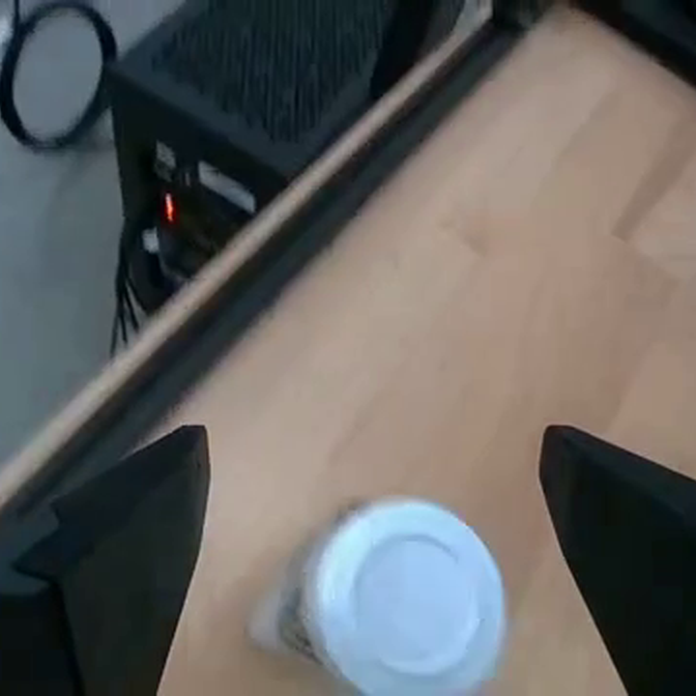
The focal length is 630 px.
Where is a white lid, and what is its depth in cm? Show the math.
Location: (408, 590)
Edges: (317, 546), (497, 662)
Apparent span = √((497 − 317)² + (662 − 546)²) = 214 px
Real span ≈ 4.7 cm
Distance from the camera = focal length × real span / apparent span = 630 × 4.7 / 214 = 13.8 cm
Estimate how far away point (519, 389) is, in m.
0.292
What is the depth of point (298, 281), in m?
0.290
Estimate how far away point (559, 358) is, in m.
0.303
